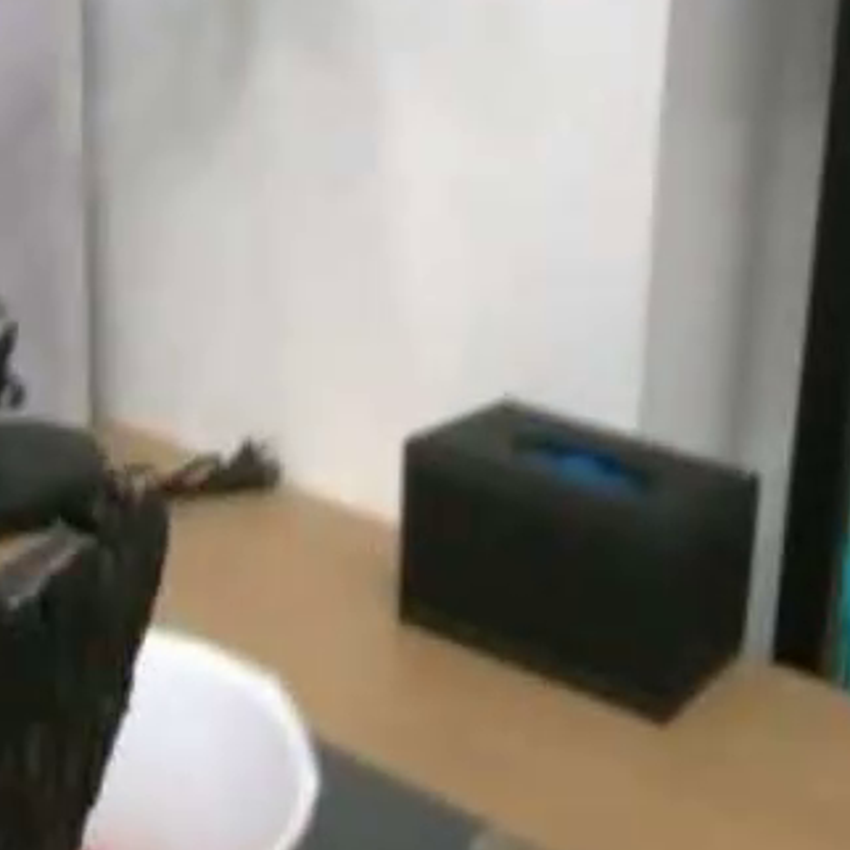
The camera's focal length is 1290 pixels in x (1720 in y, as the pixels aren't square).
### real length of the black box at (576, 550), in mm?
around 225 mm

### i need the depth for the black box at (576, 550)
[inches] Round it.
Around 30 in.

